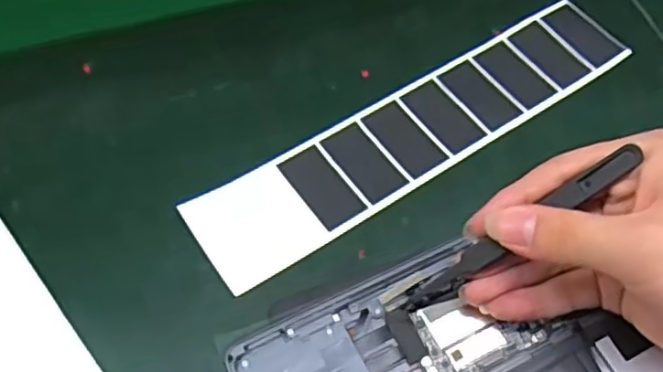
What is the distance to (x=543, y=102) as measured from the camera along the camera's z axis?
1.235ft

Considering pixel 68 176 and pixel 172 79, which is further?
pixel 172 79

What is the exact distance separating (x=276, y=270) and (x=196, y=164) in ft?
0.25

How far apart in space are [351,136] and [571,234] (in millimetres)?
160

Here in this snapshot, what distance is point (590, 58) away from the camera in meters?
0.39

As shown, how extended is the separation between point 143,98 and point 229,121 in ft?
0.18

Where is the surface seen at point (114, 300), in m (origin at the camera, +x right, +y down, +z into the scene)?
(-0.101, 0.054, 0.323)

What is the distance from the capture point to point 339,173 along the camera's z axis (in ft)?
1.18

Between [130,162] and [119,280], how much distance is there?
69mm

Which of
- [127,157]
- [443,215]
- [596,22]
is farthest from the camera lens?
[596,22]

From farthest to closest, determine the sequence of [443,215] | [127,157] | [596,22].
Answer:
[596,22] → [127,157] → [443,215]

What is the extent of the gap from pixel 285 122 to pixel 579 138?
0.16m

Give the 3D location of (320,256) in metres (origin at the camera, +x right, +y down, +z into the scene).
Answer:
(-0.005, 0.036, 0.334)

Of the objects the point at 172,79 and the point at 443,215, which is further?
the point at 172,79

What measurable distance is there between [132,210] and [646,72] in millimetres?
297

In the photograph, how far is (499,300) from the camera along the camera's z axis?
273 mm

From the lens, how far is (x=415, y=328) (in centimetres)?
28.2

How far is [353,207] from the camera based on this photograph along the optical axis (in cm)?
34.7

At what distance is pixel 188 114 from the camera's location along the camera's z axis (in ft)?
1.26

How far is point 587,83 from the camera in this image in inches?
15.02

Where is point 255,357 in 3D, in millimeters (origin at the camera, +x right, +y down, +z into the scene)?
(-31, 71, 276)

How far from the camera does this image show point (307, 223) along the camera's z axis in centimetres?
34.2

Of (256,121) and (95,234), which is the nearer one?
(95,234)
